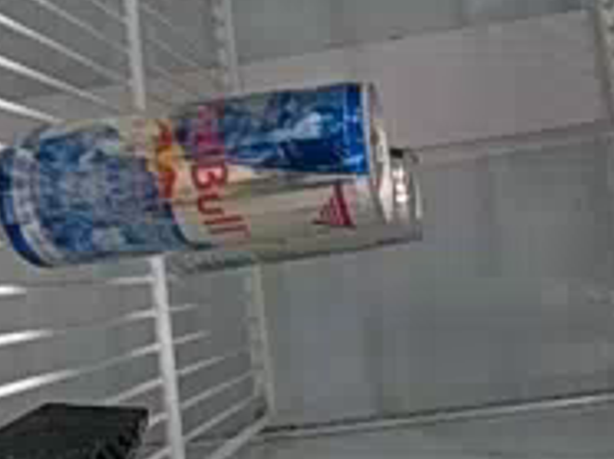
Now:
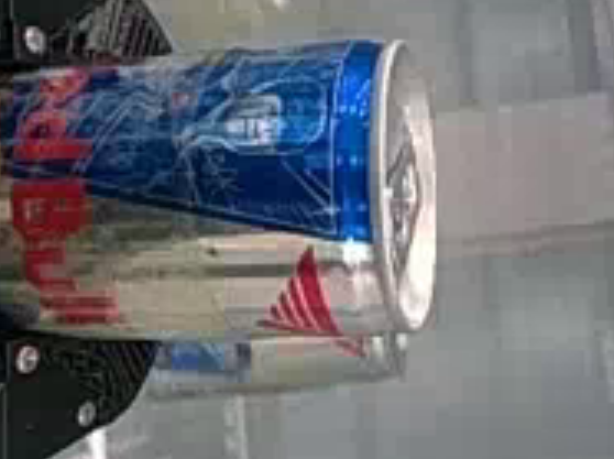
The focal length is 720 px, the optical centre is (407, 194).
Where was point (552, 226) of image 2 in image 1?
[538, 128]
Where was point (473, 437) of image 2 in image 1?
[471, 319]
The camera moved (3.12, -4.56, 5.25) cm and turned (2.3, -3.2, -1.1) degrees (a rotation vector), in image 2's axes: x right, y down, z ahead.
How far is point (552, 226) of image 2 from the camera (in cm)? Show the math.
Same point in image 1: (538, 128)
Lens distortion: small
Corrected for the turn = (538, 128) rotated by (-2.3, 3.2, 1.1) degrees = (581, 159)
Parallax in y = 159 - 226 = -67 px
Pixels from centre = 159 - 194 = -35 px
Depth = (focal length * move down - pixels from centre * move ahead) / parallax = (720 * (-4.56) - (-35) * 5.25) / (-67) = (-3283.2 - (-183.75)) / (-67) = -3099.45 / (-67) = 46.3 cm
